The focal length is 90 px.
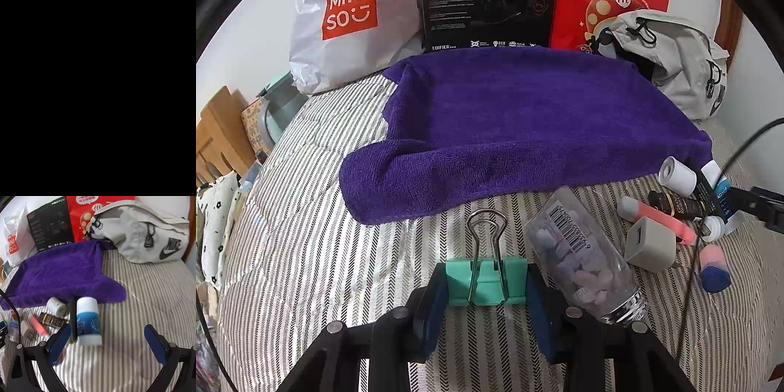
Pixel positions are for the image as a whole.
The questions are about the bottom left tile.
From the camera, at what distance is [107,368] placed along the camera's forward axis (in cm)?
10.8

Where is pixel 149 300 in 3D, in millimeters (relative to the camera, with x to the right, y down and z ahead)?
(105, 13, 169)

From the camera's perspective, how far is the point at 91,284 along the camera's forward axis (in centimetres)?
15.8

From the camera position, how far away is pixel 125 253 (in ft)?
0.764

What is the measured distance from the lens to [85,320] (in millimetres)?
127

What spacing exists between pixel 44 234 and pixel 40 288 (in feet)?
0.906

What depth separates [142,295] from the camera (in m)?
0.178

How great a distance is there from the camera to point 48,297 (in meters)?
0.171

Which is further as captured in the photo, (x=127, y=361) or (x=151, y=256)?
(x=151, y=256)

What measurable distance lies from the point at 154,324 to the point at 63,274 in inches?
9.57

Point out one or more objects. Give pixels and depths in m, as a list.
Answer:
- black pen (73, 316): 0.148 m
- blue-and-white tube (89, 322): 0.125 m

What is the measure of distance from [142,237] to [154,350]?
22.3 centimetres

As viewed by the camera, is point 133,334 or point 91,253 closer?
point 133,334

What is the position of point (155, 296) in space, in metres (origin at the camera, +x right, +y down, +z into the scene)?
(0.123, 0.004, 0.174)

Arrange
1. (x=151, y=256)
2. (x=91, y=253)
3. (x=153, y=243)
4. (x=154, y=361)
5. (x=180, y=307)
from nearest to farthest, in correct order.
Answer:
(x=154, y=361) → (x=180, y=307) → (x=153, y=243) → (x=151, y=256) → (x=91, y=253)

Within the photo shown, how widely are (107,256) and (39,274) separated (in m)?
0.228

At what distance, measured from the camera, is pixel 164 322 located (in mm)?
137

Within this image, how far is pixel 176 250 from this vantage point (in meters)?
0.195
